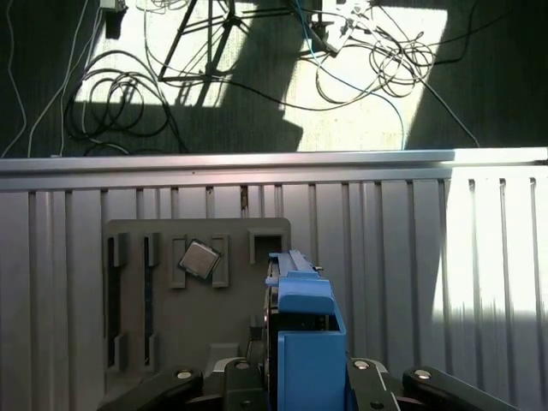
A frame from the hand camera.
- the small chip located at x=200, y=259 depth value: 369 millimetres
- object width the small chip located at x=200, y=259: 34 millimetres
